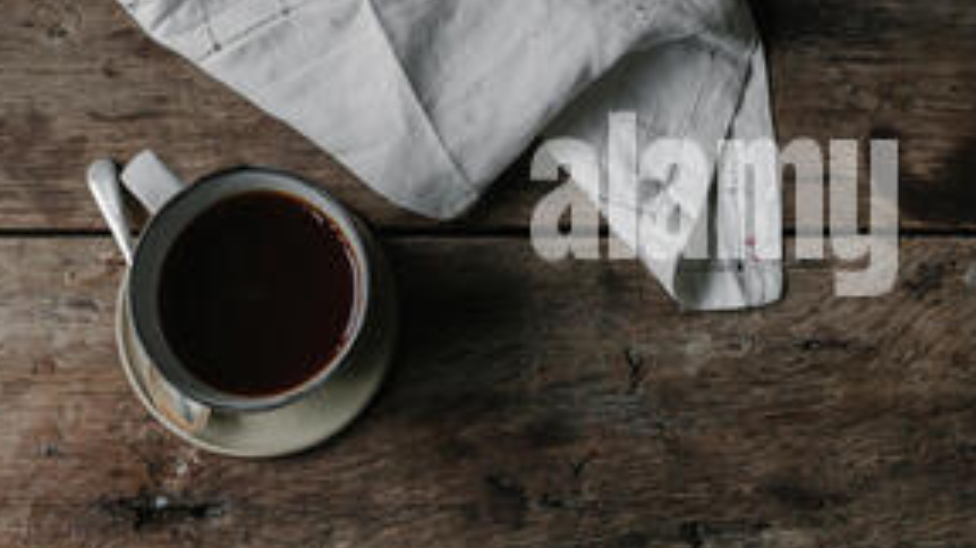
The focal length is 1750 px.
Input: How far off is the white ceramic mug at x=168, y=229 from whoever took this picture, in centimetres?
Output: 75.8 centimetres
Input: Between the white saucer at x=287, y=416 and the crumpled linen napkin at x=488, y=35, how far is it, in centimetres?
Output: 20.1 centimetres
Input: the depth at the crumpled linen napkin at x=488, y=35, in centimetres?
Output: 83.3 centimetres
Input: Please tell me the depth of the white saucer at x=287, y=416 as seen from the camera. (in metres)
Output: 0.810 metres
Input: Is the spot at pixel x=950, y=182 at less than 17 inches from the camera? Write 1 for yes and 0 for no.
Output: 0
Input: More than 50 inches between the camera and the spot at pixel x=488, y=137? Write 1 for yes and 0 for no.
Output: 0
